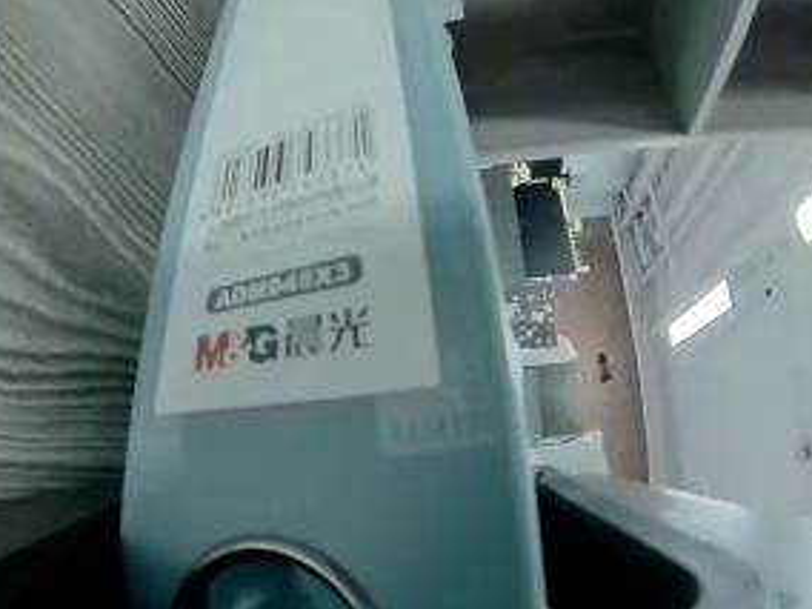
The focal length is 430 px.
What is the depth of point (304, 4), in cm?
11.7
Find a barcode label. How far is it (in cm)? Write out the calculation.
Pixel: (338, 138)
Endpoints: (216, 180), (372, 131)
Size in the image = sqrt((372 - 216)^2 + (180 - 131)^2) = 164 px
True size: about 3.9 cm
Distance from the camera = focal length * true size / size in the image = 430 * 3.9 / 164 = 10.2 cm
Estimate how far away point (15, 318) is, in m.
0.072
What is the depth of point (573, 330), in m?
4.055
